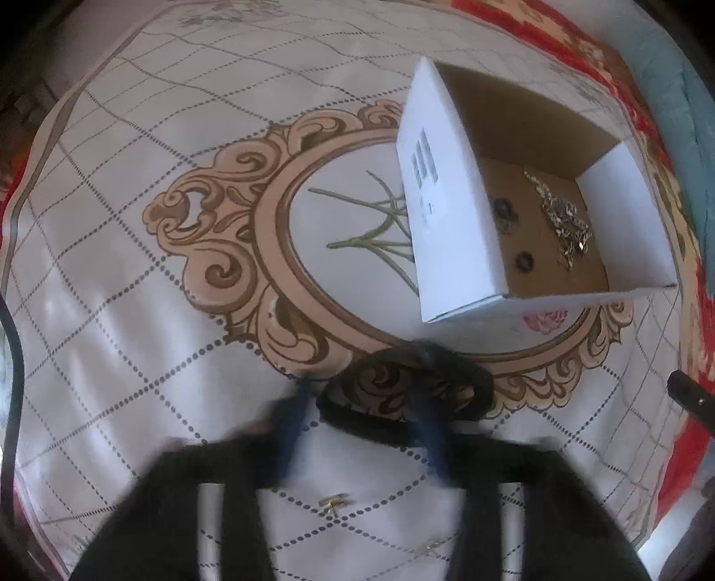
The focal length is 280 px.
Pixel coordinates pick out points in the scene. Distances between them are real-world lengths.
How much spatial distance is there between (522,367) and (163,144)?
0.272m

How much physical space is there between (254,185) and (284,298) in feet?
0.223

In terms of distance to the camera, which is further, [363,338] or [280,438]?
[363,338]

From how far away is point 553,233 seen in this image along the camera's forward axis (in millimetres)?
154

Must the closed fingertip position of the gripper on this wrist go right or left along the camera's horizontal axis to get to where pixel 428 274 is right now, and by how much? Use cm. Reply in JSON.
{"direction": "right", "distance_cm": 3.1}

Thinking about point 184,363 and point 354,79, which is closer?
point 184,363

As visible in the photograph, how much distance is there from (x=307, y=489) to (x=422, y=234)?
139 mm

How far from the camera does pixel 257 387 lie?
0.119 metres

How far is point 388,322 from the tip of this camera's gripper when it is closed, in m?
0.030

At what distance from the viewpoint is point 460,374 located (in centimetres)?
11.2

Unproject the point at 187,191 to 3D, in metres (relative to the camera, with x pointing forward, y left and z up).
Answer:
(0.127, 0.101, 0.066)

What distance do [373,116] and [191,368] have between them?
190mm

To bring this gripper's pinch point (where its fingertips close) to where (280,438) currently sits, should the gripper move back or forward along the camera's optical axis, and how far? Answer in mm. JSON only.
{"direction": "back", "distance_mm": 52}

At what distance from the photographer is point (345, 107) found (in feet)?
0.504

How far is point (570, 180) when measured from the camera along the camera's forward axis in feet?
0.550

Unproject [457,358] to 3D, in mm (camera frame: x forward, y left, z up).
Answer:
(114, -43, -24)

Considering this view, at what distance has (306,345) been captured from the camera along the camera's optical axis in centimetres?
12.6

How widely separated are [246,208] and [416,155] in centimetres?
9.2

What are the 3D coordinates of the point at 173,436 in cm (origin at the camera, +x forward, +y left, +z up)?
(10.7, 9.9, -7.0)

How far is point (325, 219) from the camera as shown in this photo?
0.137 meters

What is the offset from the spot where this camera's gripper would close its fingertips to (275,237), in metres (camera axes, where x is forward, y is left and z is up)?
(0.001, 0.043, 0.069)

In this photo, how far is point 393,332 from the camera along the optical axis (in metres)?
0.132

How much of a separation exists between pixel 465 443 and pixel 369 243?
10.3 cm

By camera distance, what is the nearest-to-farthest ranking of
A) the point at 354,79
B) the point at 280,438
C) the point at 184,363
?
1. the point at 280,438
2. the point at 184,363
3. the point at 354,79

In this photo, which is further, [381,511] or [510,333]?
[510,333]

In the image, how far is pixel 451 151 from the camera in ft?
0.268

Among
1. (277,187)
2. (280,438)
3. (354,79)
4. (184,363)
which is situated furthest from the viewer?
(354,79)
